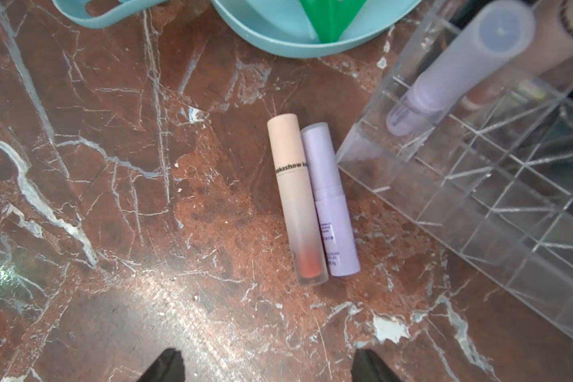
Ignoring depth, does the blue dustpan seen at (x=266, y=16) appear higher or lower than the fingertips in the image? higher
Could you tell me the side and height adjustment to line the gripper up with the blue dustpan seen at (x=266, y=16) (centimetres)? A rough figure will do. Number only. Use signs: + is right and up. [0, 11]
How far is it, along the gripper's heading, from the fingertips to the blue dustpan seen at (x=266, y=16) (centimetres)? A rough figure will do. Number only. 14
